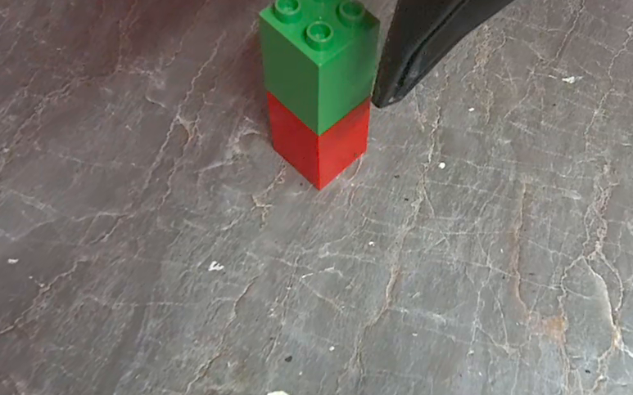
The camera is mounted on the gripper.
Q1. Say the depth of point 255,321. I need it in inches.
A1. approx. 8.9 inches

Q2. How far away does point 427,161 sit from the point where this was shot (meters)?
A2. approx. 0.264 meters

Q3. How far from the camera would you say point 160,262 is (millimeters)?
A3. approx. 241 millimeters

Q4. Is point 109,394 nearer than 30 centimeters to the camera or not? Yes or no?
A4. yes

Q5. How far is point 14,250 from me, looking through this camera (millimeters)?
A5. approx. 246 millimeters

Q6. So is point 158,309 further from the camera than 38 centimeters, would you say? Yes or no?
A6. no

